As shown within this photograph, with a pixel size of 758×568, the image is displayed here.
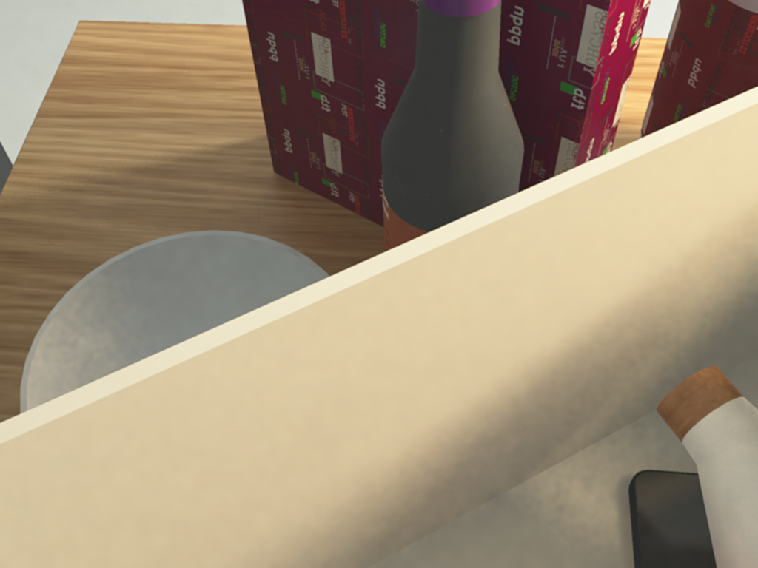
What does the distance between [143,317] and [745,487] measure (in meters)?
0.306

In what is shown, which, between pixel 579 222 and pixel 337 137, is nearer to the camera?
pixel 579 222

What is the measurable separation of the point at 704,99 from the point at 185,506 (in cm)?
32.0

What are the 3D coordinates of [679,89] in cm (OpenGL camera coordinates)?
(15.4, 10.0, -44.2)

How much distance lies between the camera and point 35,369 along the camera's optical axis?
1.371 feet

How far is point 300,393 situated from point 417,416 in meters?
0.065

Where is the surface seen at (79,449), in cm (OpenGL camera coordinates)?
(-7.5, -4.1, -21.6)

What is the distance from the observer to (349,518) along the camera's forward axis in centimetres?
34.0

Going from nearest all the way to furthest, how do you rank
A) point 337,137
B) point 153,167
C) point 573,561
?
1. point 573,561
2. point 337,137
3. point 153,167

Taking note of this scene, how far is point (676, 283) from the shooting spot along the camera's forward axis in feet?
1.080

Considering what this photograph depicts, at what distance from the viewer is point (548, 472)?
0.421 m

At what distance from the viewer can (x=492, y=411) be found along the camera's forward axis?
1.090 feet

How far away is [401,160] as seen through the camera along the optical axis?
349 millimetres

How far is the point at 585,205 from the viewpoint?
0.251 metres

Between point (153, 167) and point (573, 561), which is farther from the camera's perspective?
point (153, 167)

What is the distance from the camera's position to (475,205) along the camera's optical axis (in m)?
0.352

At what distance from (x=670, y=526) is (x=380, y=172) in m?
0.233

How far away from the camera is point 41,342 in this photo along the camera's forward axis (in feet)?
1.394

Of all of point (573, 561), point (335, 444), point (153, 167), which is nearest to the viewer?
point (335, 444)

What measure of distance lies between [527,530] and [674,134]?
22.1cm

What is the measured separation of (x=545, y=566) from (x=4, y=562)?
24.3 centimetres

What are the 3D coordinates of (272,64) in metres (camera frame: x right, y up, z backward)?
(-0.057, 0.118, -0.467)

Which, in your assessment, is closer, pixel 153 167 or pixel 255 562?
pixel 255 562
